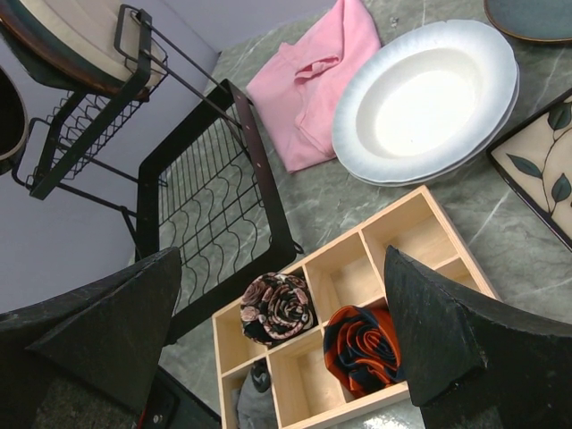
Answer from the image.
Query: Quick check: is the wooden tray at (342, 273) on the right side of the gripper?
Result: Yes
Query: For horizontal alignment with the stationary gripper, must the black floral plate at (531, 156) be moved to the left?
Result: Yes
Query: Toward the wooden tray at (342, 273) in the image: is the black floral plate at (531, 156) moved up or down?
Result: Down
